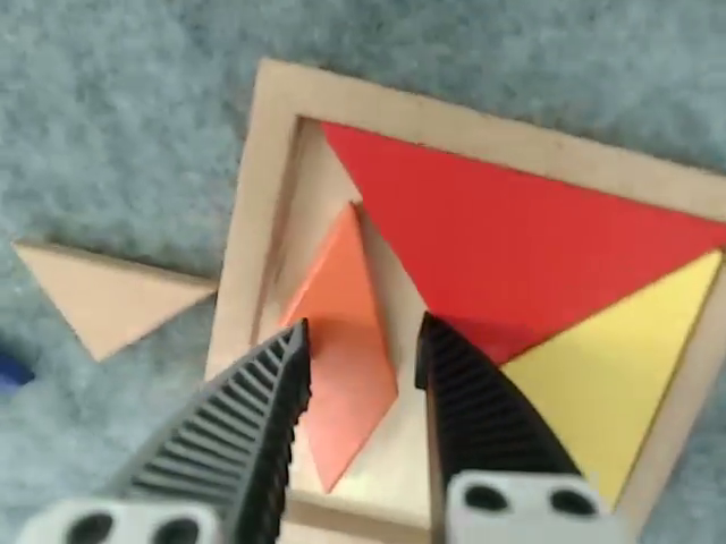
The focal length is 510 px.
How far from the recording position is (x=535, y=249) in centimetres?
12.3

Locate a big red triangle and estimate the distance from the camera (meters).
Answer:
(499, 243), 0.122 meters

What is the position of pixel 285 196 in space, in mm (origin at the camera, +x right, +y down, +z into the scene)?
(-18, -18, 124)

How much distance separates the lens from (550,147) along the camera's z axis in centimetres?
11.7

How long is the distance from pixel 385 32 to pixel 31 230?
0.327 ft

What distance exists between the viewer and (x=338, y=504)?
0.15 m

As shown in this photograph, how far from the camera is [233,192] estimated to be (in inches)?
4.99

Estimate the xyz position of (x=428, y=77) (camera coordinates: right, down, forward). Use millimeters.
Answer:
(16, -46, 120)

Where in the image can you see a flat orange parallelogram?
(340, 367)

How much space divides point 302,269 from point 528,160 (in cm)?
6.0

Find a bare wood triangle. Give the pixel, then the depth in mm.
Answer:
(109,296), 125 mm

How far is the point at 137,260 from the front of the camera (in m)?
0.13

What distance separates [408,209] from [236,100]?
1.90 inches

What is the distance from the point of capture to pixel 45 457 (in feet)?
0.48

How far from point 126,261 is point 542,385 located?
0.11 meters

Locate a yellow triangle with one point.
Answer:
(602, 387)

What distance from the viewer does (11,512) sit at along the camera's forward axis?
15.1 cm

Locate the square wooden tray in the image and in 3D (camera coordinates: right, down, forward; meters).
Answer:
(241, 272), at (-0.030, 0.000, 0.127)

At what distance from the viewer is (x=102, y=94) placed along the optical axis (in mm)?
121
